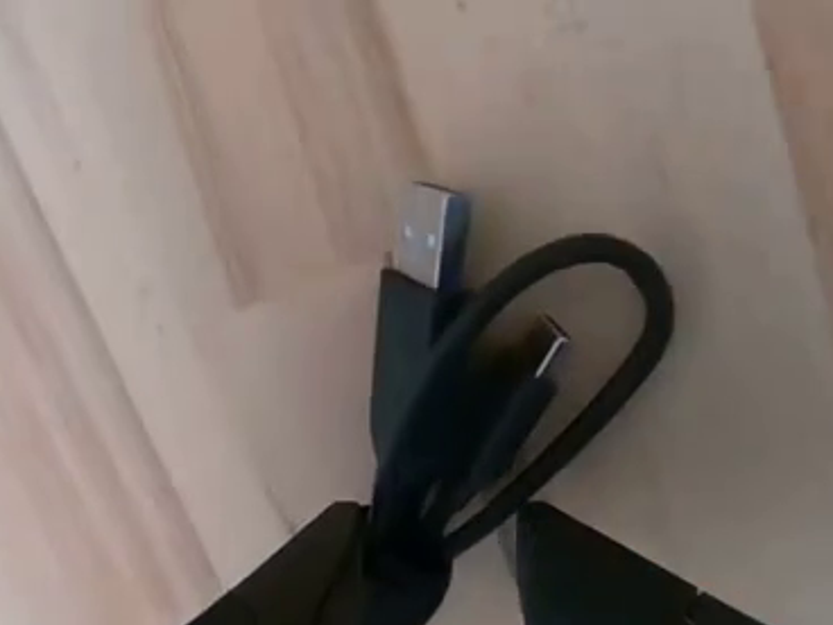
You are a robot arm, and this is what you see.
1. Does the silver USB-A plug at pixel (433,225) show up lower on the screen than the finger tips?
no
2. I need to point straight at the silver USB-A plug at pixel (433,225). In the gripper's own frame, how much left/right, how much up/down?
0.3 cm left and 4.5 cm up
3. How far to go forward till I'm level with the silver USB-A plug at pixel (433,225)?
0.6 cm
